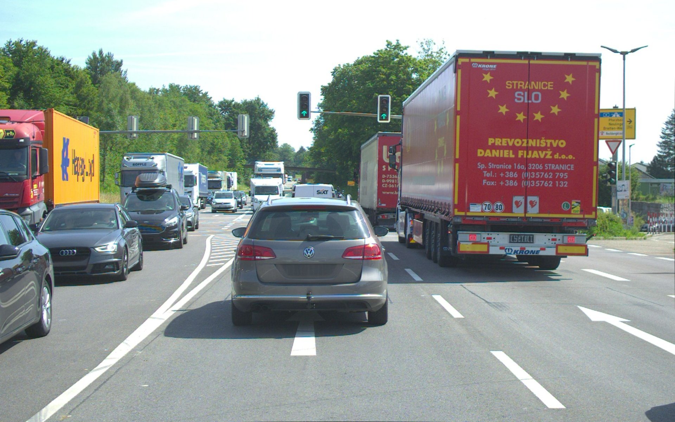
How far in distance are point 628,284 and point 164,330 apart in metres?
9.83

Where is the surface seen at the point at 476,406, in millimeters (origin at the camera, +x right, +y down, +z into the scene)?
(1021, 1436, 8724)

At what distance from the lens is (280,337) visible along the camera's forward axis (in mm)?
12786

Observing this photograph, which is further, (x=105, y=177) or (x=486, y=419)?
(x=105, y=177)

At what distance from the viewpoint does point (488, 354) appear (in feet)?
37.7

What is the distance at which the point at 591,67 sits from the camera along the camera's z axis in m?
20.9

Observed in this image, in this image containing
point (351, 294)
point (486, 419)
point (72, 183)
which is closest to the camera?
point (486, 419)

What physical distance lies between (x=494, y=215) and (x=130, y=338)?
9.55m

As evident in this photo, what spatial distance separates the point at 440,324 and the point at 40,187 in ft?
65.5

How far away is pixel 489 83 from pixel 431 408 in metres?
12.9

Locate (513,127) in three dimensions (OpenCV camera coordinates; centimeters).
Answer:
(308, -137, 2089)

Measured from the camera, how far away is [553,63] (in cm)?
2089

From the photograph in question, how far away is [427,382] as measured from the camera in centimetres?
976

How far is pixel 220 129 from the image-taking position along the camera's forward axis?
2738 inches

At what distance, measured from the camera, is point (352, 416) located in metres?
8.36

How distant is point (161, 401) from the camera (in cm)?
905

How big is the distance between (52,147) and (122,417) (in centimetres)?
2479

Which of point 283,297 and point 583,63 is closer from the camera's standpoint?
point 283,297

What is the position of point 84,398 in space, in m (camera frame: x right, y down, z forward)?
(-1.89, 1.44, 9.11)

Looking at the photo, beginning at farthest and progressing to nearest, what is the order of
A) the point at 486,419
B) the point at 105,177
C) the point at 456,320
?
the point at 105,177 → the point at 456,320 → the point at 486,419

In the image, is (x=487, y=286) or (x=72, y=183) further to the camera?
(x=72, y=183)

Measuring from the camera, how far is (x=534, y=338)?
500 inches

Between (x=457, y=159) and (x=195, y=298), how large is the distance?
6674mm
